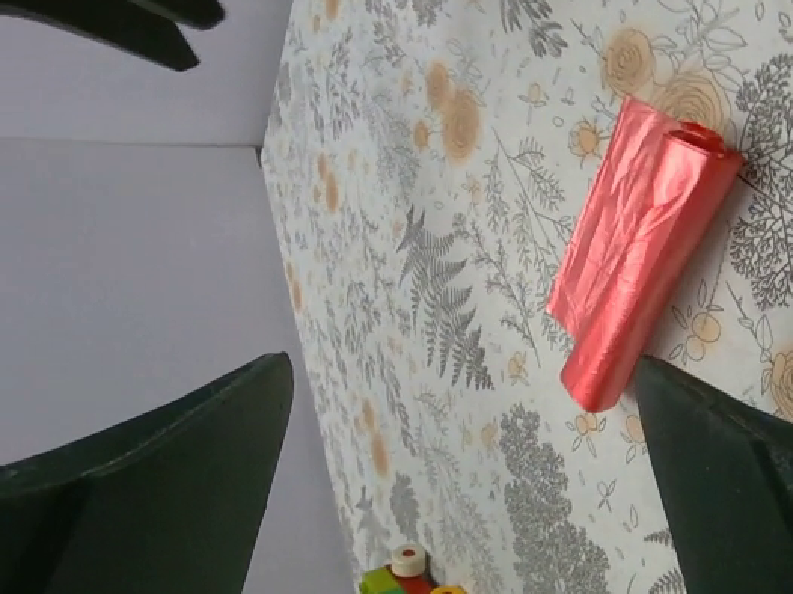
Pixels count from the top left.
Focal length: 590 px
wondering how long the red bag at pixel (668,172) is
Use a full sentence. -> The overall length of the red bag at pixel (668,172) works out to 11.9 cm.
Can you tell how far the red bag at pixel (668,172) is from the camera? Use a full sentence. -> The depth at the red bag at pixel (668,172) is 20.7 cm.
